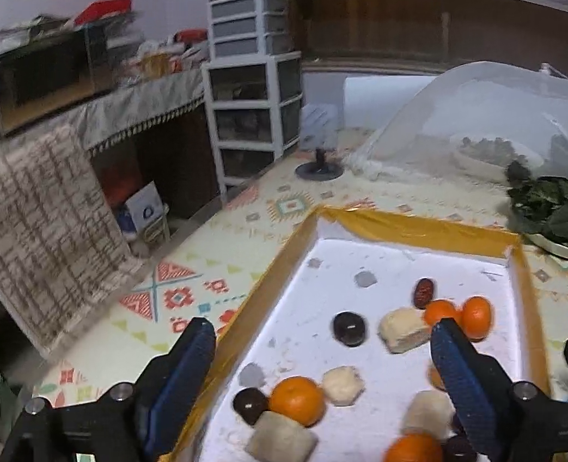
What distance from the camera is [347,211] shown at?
357 millimetres

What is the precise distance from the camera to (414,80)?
2.834 ft

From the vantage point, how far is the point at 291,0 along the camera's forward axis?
1343 mm

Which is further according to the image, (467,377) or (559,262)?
(559,262)

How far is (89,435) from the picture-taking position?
60 mm

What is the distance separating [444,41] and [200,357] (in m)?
1.617

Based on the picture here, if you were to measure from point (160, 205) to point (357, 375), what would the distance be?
1447mm

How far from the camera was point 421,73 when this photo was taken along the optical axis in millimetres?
1274

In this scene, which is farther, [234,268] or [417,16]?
[417,16]

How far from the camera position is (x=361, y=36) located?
4.658 feet

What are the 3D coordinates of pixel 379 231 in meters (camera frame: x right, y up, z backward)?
(0.104, -0.001, -0.353)

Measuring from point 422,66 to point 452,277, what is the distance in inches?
53.53

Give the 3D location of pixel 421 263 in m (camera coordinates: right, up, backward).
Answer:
(0.141, -0.034, -0.325)

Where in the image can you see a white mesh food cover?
(518,108)

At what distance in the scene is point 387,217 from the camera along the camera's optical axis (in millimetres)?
342

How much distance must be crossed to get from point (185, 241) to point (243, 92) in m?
1.208

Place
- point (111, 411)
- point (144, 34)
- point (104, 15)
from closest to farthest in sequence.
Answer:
point (111, 411) → point (104, 15) → point (144, 34)

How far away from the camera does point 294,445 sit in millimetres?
165

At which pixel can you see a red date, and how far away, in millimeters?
(424,292), 274 millimeters
